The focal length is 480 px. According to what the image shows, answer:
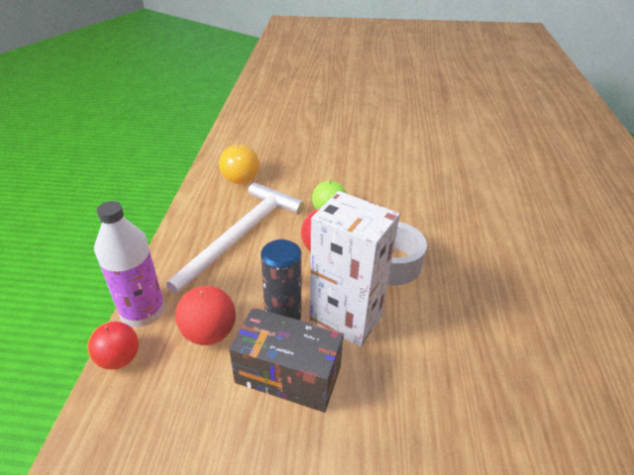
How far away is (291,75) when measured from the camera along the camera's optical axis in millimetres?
1365

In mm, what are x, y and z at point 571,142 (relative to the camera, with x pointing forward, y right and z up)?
(1101, 562, 210)

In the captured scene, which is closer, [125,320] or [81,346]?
[125,320]

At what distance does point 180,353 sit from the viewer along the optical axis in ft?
2.130

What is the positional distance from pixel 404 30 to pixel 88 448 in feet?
5.174

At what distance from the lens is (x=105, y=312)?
1.555 meters

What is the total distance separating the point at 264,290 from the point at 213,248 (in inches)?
6.77

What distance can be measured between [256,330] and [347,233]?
0.167m

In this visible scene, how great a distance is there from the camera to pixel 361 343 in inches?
26.10

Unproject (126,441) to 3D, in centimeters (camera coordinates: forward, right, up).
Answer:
(55.4, -22.6, -24.2)

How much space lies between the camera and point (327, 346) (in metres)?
0.576

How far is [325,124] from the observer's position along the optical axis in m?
1.151

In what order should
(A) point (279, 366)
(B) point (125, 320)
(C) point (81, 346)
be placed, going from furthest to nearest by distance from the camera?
1. (C) point (81, 346)
2. (B) point (125, 320)
3. (A) point (279, 366)

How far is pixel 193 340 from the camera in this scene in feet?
2.062

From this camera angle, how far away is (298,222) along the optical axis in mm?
870

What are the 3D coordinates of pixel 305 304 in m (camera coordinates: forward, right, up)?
(0.724, -0.018, -0.101)

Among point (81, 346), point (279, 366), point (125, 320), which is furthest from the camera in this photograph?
point (81, 346)

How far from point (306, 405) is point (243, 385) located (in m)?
0.086

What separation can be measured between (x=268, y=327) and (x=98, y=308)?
46.77 inches

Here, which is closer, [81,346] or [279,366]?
[279,366]

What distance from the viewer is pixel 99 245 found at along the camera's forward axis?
0.594m

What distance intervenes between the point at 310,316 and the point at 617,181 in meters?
0.710
